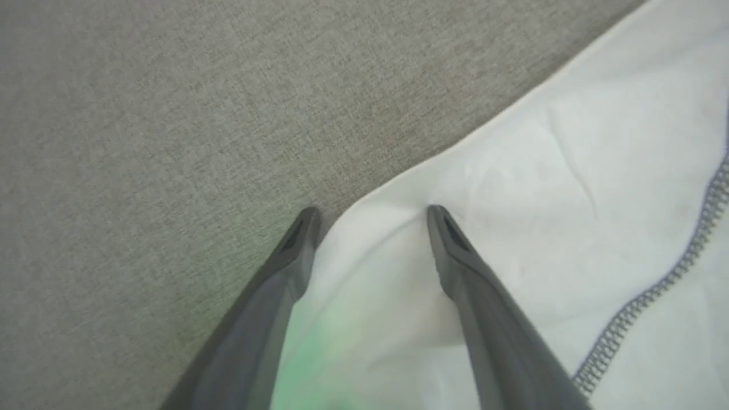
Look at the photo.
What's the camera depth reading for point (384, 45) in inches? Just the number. 4.1
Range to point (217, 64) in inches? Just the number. 4.3
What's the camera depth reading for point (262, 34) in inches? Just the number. 4.3
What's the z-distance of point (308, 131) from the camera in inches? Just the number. 4.1
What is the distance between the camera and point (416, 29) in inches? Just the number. 4.0
